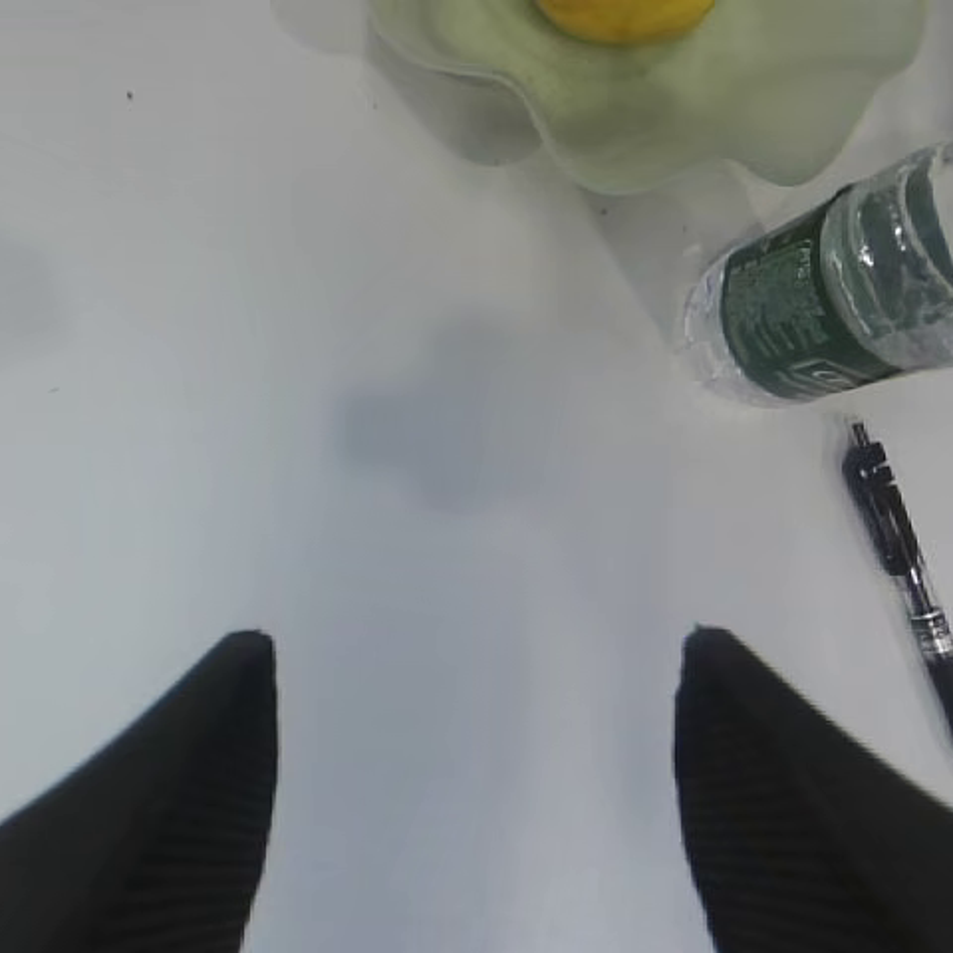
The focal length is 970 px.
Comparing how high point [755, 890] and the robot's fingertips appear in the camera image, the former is lower.
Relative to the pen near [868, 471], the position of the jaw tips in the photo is lower.
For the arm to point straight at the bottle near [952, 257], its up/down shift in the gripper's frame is 3 cm up.
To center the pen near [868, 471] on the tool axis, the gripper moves 15 cm right and 7 cm down.
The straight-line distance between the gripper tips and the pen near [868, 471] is 29 cm.
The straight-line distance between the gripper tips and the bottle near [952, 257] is 20 cm.
